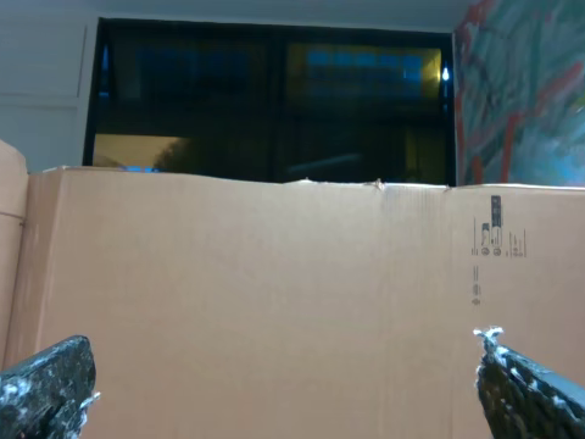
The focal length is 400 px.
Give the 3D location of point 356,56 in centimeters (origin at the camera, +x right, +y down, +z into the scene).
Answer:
(44.2, -112.5, 273.3)

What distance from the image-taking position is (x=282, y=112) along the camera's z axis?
8.763ft

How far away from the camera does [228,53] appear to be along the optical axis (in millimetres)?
2715

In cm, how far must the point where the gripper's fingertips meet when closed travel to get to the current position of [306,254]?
70.9

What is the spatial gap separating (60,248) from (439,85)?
2.610 meters

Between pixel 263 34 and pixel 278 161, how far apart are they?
2.985 feet

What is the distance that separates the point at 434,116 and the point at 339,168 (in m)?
0.750

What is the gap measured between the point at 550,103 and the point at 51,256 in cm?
186.3

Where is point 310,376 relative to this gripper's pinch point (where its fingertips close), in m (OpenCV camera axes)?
(0.035, 0.271, 0.674)

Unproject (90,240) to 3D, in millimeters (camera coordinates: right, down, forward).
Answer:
(-409, 43, 799)

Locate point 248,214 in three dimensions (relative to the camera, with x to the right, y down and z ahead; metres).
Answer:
(-0.091, -0.011, 0.813)

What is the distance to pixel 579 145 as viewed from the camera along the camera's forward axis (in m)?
1.463

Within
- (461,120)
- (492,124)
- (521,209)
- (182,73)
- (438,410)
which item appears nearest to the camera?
(438,410)

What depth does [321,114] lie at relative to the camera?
8.782 feet

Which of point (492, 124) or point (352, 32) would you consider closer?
point (492, 124)

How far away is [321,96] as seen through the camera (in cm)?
269.3

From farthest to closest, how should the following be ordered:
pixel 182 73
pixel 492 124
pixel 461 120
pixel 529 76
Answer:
pixel 182 73 → pixel 461 120 → pixel 492 124 → pixel 529 76

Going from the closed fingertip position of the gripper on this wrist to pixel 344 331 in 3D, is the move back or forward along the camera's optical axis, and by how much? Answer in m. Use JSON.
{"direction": "forward", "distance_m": 0.687}

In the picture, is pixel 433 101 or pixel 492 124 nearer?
pixel 492 124

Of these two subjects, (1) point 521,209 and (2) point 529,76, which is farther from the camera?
(2) point 529,76

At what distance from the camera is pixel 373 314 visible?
788mm

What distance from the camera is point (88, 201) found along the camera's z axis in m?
0.811

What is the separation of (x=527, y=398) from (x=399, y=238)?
2.469 ft

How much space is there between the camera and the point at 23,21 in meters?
2.599

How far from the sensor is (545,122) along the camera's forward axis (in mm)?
1671

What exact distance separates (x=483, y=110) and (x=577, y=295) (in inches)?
67.10

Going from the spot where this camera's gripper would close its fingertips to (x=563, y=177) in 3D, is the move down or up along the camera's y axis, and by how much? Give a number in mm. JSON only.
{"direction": "up", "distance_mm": 199}
